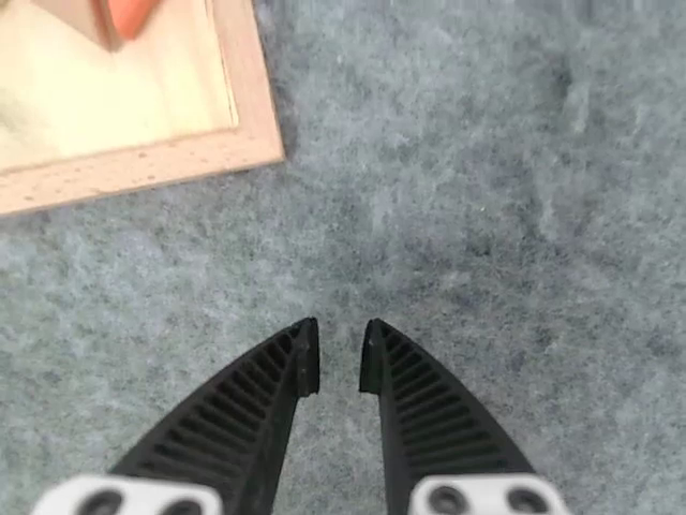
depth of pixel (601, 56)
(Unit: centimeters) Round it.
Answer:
14
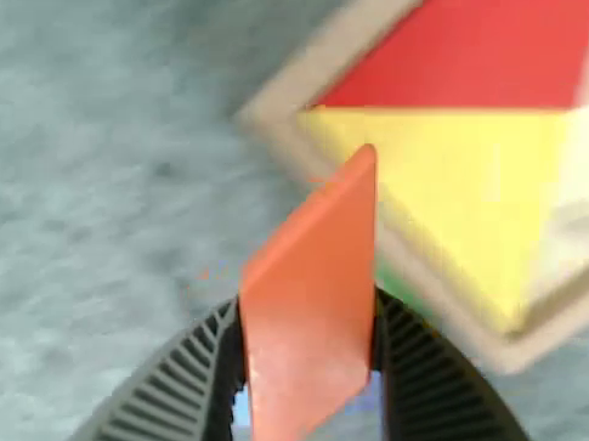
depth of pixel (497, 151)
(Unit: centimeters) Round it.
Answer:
14
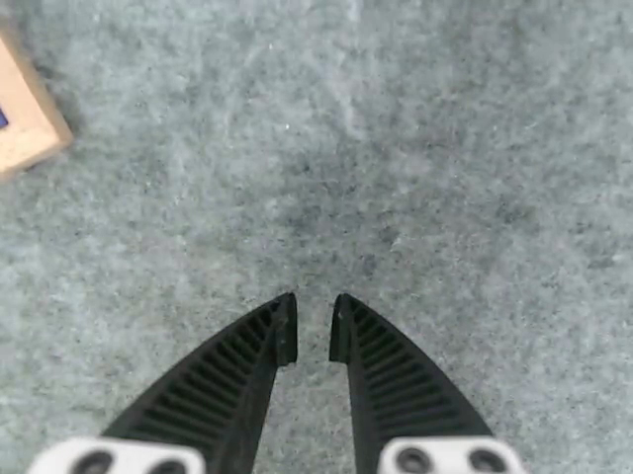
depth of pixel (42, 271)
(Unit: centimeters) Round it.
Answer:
14
